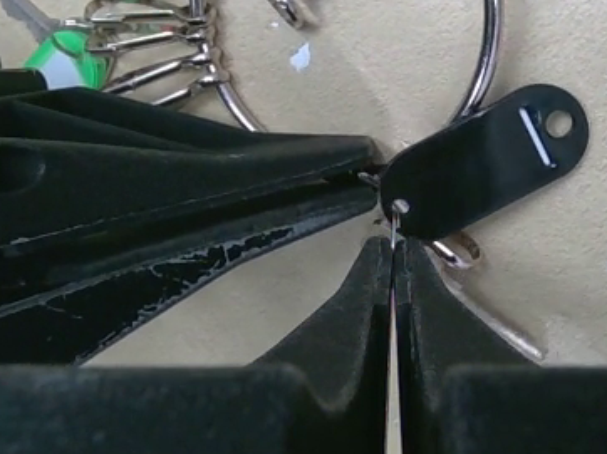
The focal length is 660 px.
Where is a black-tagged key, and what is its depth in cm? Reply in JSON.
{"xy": [488, 168], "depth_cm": 14.5}
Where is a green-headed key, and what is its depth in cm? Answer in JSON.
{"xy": [61, 57], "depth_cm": 19.3}
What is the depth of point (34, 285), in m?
0.11
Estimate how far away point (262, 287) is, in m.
0.19
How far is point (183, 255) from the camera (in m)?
0.13
